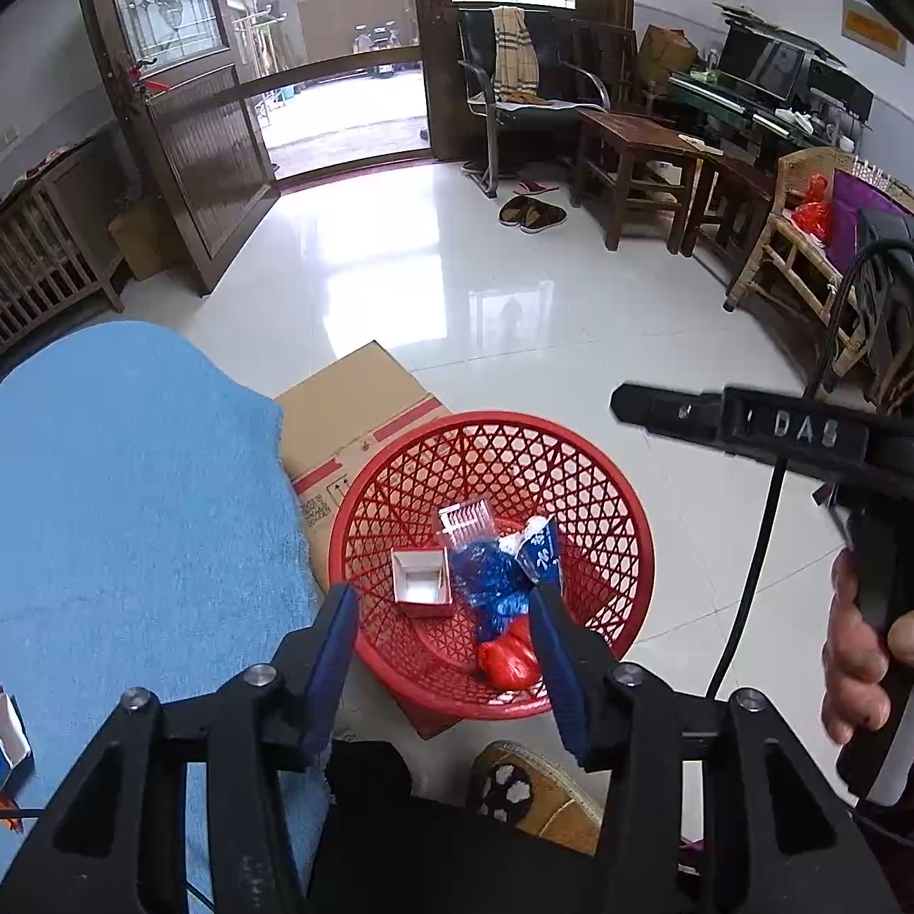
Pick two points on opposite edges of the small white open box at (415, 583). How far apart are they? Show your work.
Real size ≈ 4.7 cm
Edge pixels: (393, 585), (450, 581)
Size in the image = √((450 − 393)² + (585 − 581)²) = 57 px
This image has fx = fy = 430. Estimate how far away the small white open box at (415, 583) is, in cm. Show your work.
Distance = focal length × real size / size in the image = 430 × 4.7 / 57 = 35.5 cm
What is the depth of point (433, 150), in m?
1.890
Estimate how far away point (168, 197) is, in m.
1.051
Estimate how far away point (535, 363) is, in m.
1.107
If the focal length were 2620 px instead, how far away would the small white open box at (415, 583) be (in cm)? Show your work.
Distance = focal length × real size / size in the image = 2620 × 4.7 / 57 = 216.0 cm
